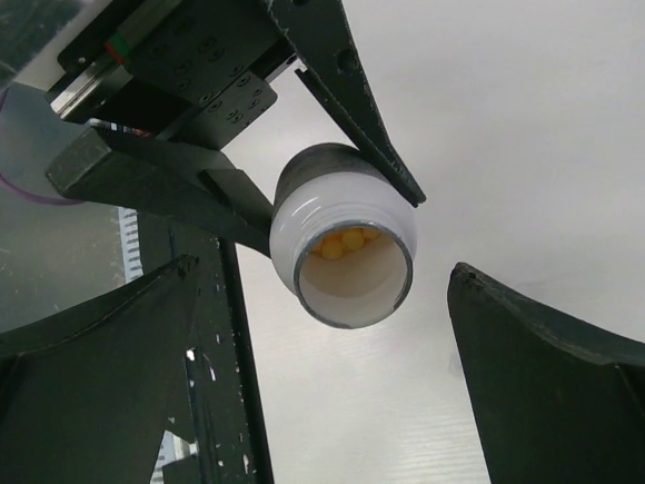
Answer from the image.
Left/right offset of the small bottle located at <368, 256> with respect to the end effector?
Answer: right: 0.015 meters
